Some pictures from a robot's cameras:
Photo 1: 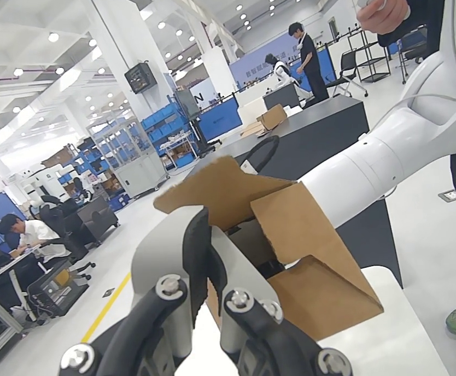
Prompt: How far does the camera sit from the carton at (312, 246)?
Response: 0.5 feet.

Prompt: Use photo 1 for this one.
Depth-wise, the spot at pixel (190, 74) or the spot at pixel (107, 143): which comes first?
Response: The spot at pixel (107, 143).

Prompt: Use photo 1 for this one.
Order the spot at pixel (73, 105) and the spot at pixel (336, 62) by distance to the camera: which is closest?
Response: The spot at pixel (336, 62).

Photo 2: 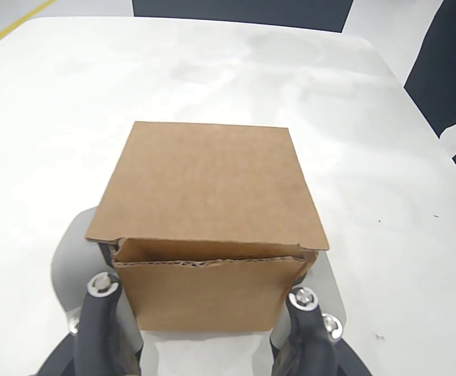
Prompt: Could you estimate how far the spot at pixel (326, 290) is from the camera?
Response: 0.3 feet.

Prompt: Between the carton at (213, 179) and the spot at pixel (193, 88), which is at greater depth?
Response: The spot at pixel (193, 88).

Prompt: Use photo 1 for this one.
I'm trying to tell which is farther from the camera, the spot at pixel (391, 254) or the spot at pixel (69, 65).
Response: The spot at pixel (69, 65).

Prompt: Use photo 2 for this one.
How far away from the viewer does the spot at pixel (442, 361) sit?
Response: 0.5 feet.

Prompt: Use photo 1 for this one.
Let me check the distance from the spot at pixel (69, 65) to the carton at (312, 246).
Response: 24.7 feet.

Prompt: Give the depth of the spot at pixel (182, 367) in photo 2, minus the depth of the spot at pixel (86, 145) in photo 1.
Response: -19.8 feet.

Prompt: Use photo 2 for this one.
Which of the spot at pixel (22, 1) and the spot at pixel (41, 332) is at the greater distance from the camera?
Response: The spot at pixel (22, 1).

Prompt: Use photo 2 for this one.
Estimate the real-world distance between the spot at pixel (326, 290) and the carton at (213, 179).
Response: 0.2 feet.

